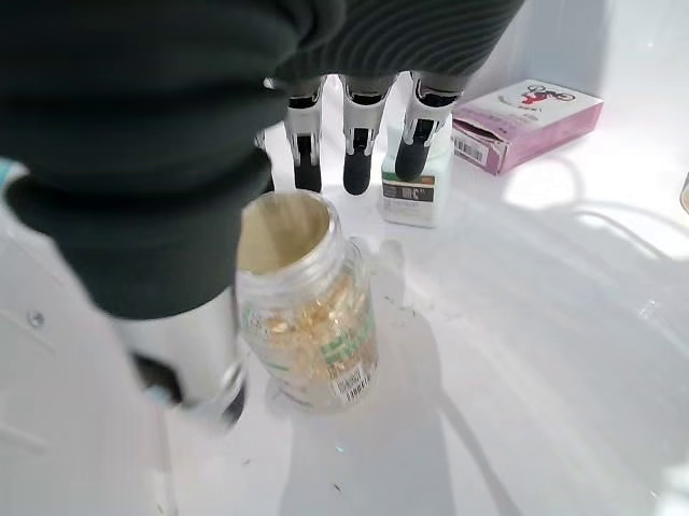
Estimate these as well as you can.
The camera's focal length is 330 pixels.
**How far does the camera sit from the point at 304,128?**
0.115m

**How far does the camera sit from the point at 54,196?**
0.042m

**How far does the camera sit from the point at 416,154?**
0.132m

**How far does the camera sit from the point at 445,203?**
0.219m

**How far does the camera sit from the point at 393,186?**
0.217m

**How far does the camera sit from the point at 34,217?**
0.042m

